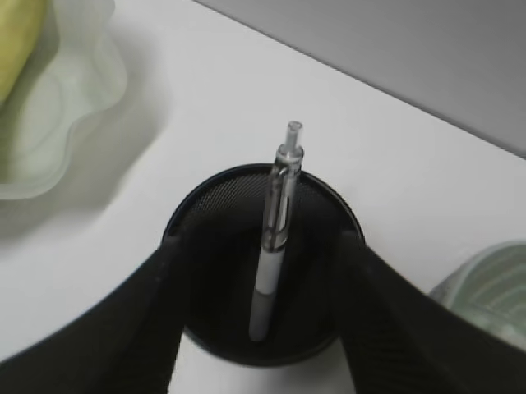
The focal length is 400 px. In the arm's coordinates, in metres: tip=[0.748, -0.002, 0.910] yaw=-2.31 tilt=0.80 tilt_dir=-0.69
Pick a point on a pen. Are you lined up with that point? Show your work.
Pen: pixel (276, 239)
Where the gripper would land if lowered vertically: (265, 285)
Gap right in the picture ≈ 0.005 m
Gap up in the picture ≈ 0.015 m
Picture right, in the arm's axes = (cos(yaw), sin(yaw)) = (cos(-2.31), sin(-2.31)) = (-0.674, -0.739)
Picture up, in the arm's axes = (-sin(yaw), cos(yaw)) = (0.739, -0.674)
Move = gap right × picture right + gap up × picture up = 0.005 × (-0.674, -0.739) + 0.015 × (0.739, -0.674) = (0.008, -0.014) m
Target = tip + move = (0.748, -0.002) + (0.008, -0.014) = (0.756, -0.016) m
Length of the move = √(0.008² + (-0.014)²) = 0.016 m
Lined up (within 0.02 m)? 0.016 < 0.02, so yes
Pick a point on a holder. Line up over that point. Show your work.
Holder: pixel (185, 221)
Where the gripper would land if lowered vertically: (265, 285)
Gap right in the picture ≈ -0.034 m
Gap up in the picture ≈ 0.028 m
Picture right, in the arm's axes = (cos(yaw), sin(yaw)) = (cos(-2.31), sin(-2.31)) = (-0.674, -0.739)
Picture up, in the arm's axes = (-sin(yaw), cos(yaw)) = (0.739, -0.674)
Move = gap right × picture right + gap up × picture up = -0.034 × (-0.674, -0.739) + 0.028 × (0.739, -0.674) = (0.044, 0.006) m
Target = tip + move = (0.748, -0.002) + (0.044, 0.006) = (0.792, 0.004) m
Length of the move = √(0.044² + 0.006²) = 0.044 m
Lined up to begin with (within 0.02 m)? 0.044 ≥ 0.02, so no
